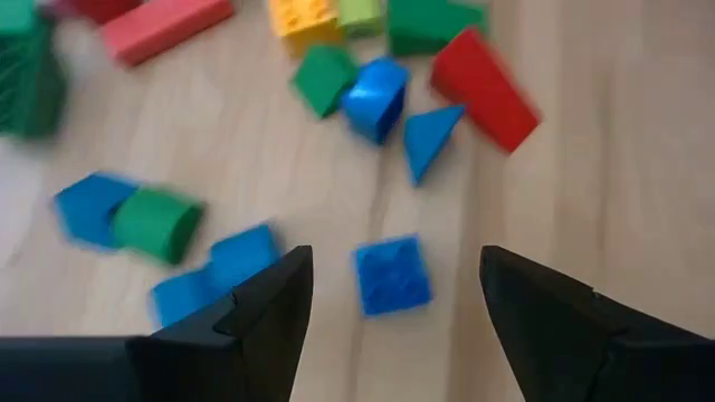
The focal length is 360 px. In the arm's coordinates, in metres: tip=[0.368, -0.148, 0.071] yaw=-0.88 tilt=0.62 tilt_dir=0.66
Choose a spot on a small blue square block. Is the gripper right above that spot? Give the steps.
Small blue square block: at (392, 274)
Where the gripper would land: (380, 280)
Error right in the picture ≈ 0.006 m
Error up in the picture ≈ 0.003 m
Picture right, in the arm's axes = (cos(yaw), sin(yaw)) = (cos(-0.88), sin(-0.88)) = (0.637, -0.771)
Picture up, in the arm's axes = (-sin(yaw), cos(yaw)) = (0.771, 0.637)
Move = error right * picture right + error up * picture up = 0.006 * (0.637, -0.771) + 0.003 * (0.771, 0.637) = (0.006, -0.003) m
Goal = tip + move = (0.368, -0.148) + (0.006, -0.003) = (0.374, -0.151) m
Length of the move = sqrt(0.006^2 + (-0.003)^2) = 0.007 m
Lined up (within 0.02 m)? 0.007 < 0.02, so yes
